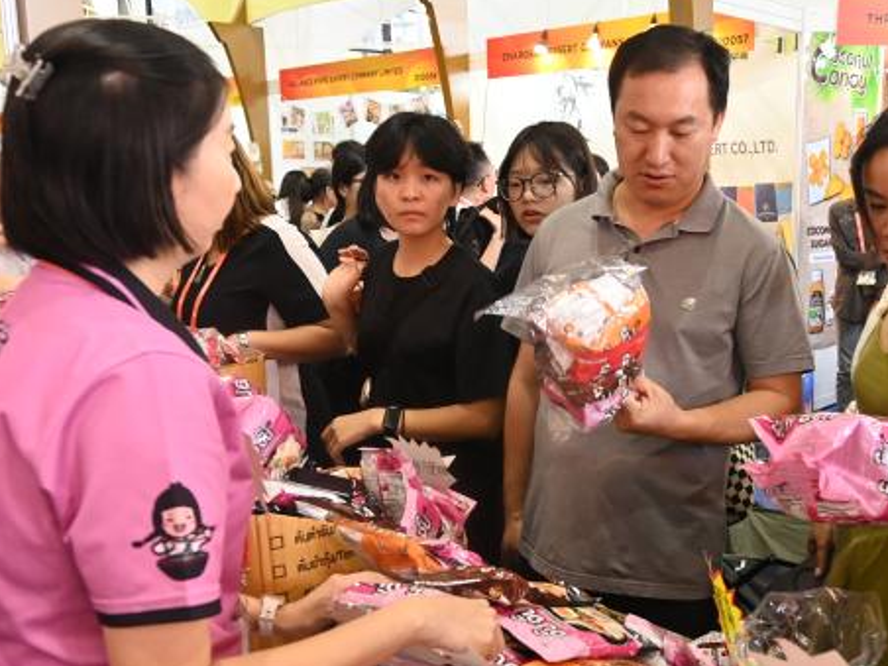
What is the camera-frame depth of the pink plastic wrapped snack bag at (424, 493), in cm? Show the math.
Opposite edges: (370, 502), (476, 502)
Real size across the line of sight ≈ 16.0 cm
Size in pixels = 476 - 370 = 106 px
Focal length ≈ 1070 px
Distance = focal length · real size / size in pixels = 1070 · 16.0 / 106 = 161.5 cm
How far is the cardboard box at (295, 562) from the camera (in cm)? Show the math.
Opposite edges: (244, 563), (360, 563)
Real size across the line of sight ≈ 16.7 cm
Size in pixels = 360 - 244 = 116 px
Distance = focal length · real size / size in pixels = 1070 · 16.7 / 116 = 154.0 cm
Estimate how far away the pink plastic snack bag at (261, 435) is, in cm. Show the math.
Opposite edges: (238, 378), (280, 479)
Real size across the line of sight ≈ 18.6 cm
Size in pixels = √((280 - 238)² + (479 - 378)²) = 109 px
Distance = focal length · real size / size in pixels = 1070 · 18.6 / 109 = 182.6 cm
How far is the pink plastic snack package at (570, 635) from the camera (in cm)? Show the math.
Opposite edges: (499, 618), (638, 653)
Real size across the line of sight ≈ 16.8 cm
Size in pixels = √((638 - 499)² + (653 - 618)²) = 143 px
Distance = focal length · real size / size in pixels = 1070 · 16.8 / 143 = 125.7 cm
